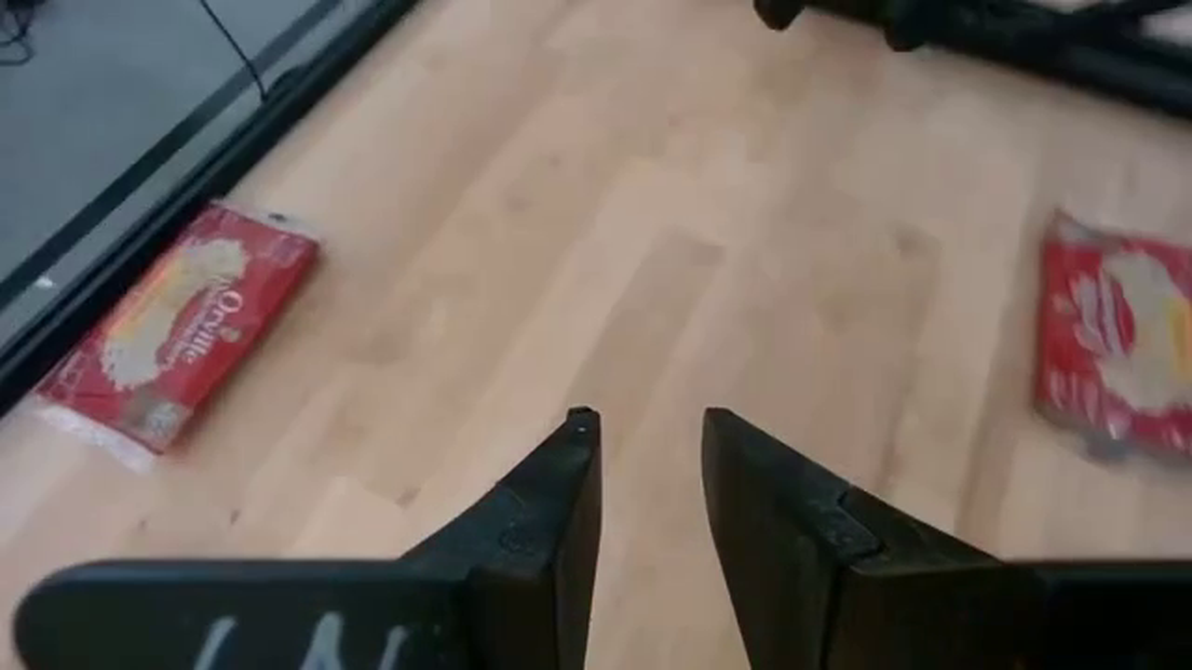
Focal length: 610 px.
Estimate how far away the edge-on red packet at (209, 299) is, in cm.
37.1
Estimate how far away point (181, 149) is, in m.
1.565
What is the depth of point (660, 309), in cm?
40.0
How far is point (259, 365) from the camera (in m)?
0.380
